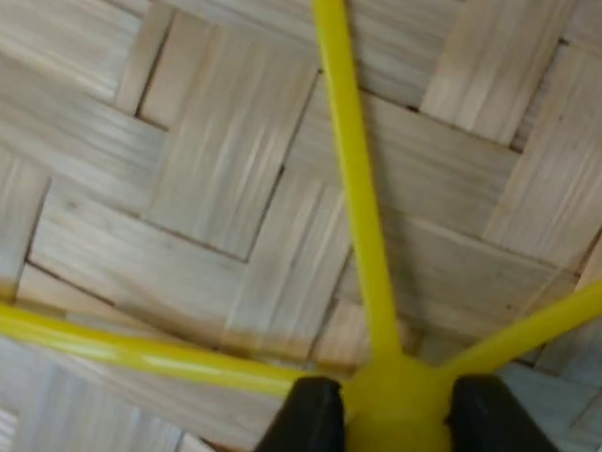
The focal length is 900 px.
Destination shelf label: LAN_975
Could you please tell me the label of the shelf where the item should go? Shelf LAN_975.
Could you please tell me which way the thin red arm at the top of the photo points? The thin arm at the top is actually yellow rather than red, and it points upward.
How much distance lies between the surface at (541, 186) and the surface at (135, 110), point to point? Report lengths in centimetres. About 5.6 cm apart.
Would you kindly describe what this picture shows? A bright yellow object with three thin arms spreading from a central hub is seen over a light tan woven surface, with two dark gripper fingertips on either side of the hub.
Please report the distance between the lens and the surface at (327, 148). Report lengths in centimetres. Its depth is about 12.1 cm.
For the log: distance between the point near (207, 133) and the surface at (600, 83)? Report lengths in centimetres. The distance is about 5.3 cm.
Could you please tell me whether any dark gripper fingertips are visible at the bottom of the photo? Yes, two dark fingertips can be seen at the bottom edge.
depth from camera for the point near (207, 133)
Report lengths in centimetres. About 12.4 cm.
